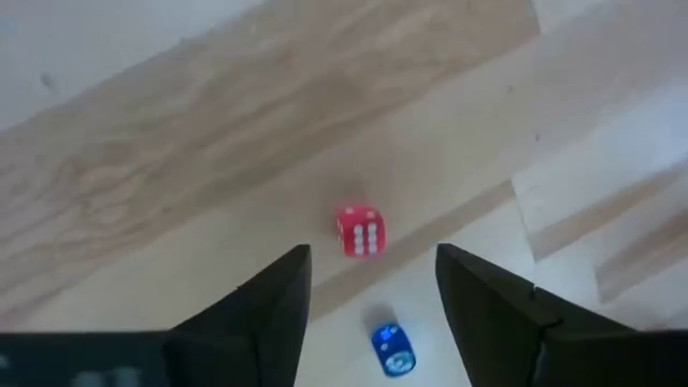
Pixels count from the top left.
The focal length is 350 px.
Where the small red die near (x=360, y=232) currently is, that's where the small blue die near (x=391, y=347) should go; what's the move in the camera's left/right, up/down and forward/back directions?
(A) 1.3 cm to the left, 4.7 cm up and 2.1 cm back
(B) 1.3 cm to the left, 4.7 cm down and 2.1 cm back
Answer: (A)
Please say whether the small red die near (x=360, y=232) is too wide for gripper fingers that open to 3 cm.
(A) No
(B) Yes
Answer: (A)
